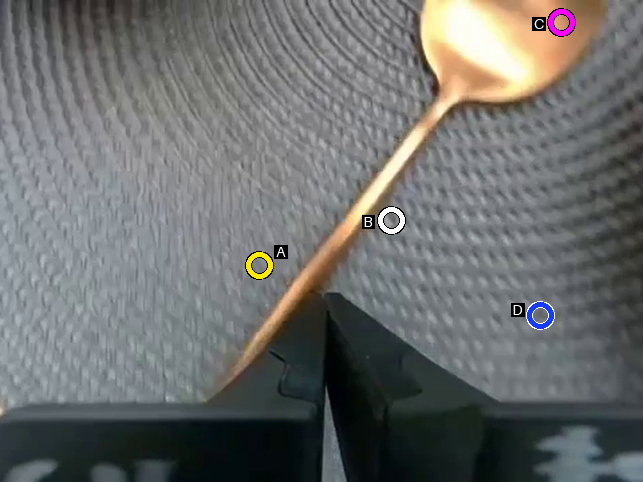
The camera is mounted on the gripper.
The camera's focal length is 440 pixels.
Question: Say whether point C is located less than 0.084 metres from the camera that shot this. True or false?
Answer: False

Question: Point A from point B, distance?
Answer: Approx. 0.037 metres

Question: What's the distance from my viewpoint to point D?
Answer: Approx. 0.111 metres

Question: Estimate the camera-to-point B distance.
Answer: Approx. 0.115 metres

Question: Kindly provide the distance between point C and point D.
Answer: Approx. 0.073 metres

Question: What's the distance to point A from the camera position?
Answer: Approx. 0.114 metres

